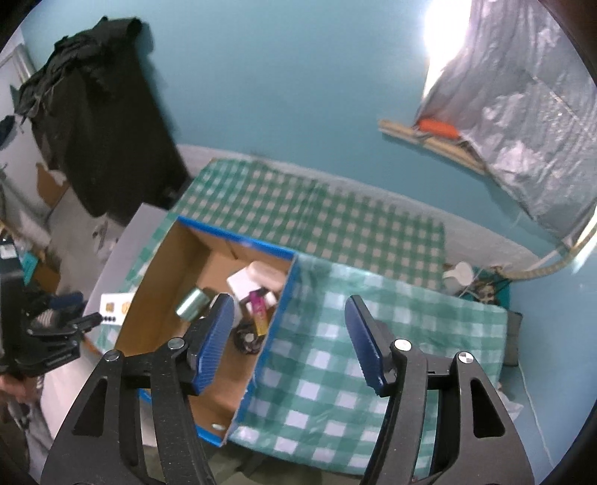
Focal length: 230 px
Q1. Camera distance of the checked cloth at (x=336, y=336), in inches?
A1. 14.8 inches

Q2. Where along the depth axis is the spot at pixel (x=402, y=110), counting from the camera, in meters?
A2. 0.557 meters

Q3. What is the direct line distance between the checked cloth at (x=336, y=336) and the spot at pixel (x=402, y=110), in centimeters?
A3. 64.7 centimeters

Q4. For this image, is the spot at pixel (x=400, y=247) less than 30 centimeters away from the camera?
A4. No

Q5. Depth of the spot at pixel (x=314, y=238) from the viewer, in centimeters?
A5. 84.3 centimeters

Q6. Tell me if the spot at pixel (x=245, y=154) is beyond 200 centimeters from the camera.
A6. No

